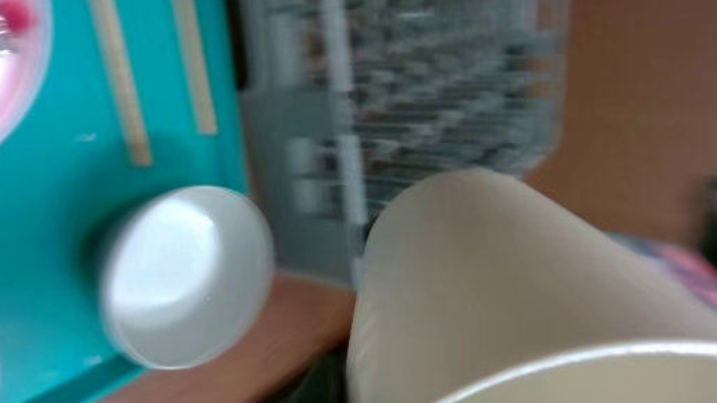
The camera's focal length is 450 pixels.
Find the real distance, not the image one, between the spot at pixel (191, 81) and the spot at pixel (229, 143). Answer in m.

0.053 m

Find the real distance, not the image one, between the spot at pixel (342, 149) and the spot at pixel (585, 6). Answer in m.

0.710 m

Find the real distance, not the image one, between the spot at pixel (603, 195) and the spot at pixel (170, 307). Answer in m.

0.804 m

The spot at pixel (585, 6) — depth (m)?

0.805 m

